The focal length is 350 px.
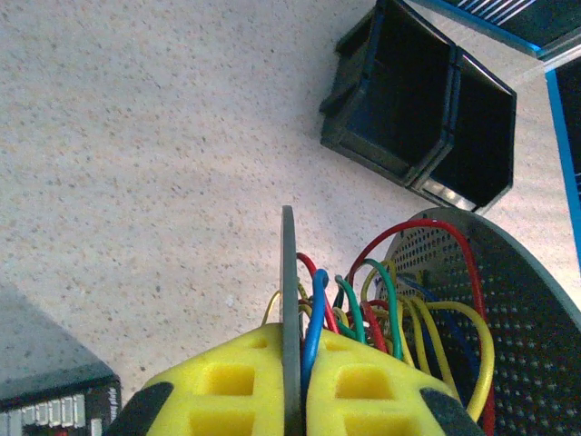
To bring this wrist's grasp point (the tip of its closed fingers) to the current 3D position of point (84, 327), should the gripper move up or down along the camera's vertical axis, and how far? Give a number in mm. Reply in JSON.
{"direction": "down", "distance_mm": 49}

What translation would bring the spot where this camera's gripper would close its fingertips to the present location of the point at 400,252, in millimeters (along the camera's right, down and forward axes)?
(57, -16, 94)

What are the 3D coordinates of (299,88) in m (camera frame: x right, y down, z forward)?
(0.010, -0.145, 0.397)

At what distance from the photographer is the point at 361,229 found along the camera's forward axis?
404 mm

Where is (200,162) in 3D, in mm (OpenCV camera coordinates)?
(-84, -51, 328)

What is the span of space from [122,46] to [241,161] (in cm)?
14.5

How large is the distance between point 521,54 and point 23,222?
0.81m

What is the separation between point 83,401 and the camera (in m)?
0.24

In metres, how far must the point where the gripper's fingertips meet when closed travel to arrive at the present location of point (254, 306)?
0.24

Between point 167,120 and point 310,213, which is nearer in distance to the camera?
point 167,120

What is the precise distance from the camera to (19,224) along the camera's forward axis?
0.838ft

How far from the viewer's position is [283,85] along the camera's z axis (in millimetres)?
387

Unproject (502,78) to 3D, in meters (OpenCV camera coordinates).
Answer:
(0.369, -0.241, 0.608)

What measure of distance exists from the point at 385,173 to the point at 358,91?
0.10m

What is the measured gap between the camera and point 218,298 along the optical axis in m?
0.32

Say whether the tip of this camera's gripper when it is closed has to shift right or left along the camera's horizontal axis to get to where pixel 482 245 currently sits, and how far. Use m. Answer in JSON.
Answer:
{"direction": "right", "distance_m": 0.066}

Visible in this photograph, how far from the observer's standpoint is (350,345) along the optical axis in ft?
0.26

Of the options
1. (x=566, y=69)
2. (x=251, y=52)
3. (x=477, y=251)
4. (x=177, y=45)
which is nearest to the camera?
(x=477, y=251)

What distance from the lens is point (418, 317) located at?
14.8cm

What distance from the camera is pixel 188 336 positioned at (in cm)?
29.8

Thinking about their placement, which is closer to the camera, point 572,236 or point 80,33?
point 80,33

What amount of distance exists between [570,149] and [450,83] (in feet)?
1.58

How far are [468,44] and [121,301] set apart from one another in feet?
2.07

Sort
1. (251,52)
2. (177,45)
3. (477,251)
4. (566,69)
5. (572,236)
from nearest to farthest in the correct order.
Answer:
(477,251), (177,45), (251,52), (572,236), (566,69)

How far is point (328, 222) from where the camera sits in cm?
38.4

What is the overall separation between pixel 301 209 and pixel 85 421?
0.25 m

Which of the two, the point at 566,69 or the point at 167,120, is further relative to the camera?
the point at 566,69
